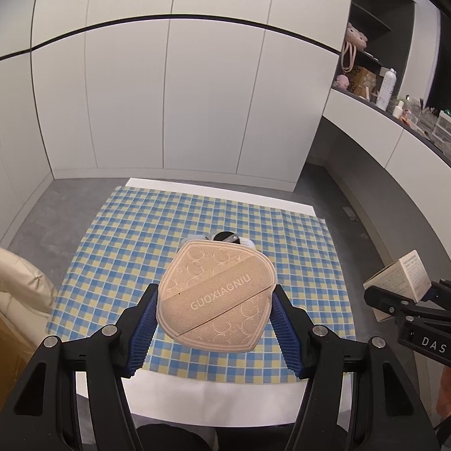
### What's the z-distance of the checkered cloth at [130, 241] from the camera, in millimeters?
418 mm

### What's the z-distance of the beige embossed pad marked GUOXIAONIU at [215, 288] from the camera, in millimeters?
106 mm

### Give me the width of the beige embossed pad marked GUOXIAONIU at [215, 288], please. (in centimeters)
5.9 cm

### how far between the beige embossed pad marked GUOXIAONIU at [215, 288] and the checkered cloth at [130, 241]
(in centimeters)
35.7 cm

